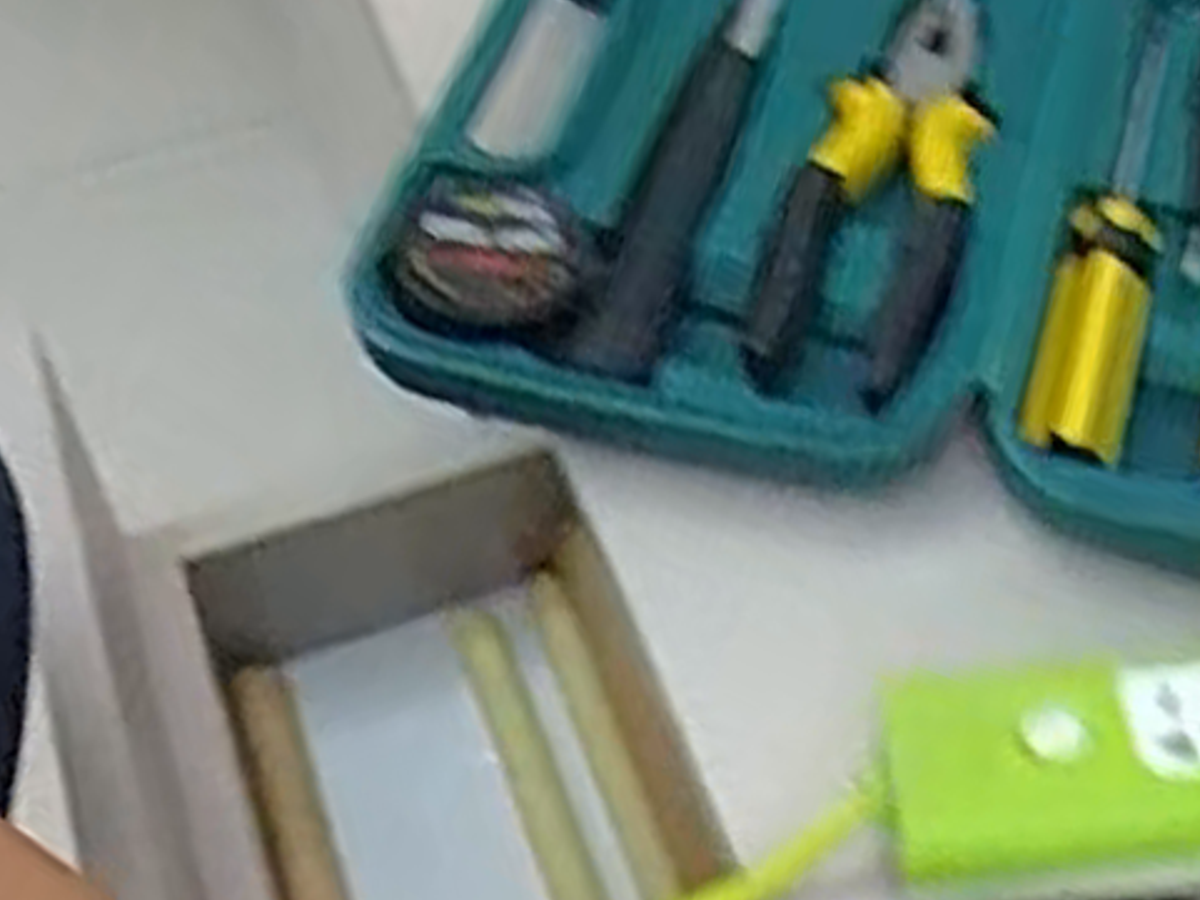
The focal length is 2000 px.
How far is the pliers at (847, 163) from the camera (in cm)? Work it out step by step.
Edge pixels: (905, 10), (780, 385)
True size parallel to the image plane ≈ 11.4 cm
Apparent size = √((905 − 780)² + (385 − 10)²) = 395 px
Distance from the camera = focal length × true size / apparent size = 2000 × 11.4 / 395 = 57.7 cm
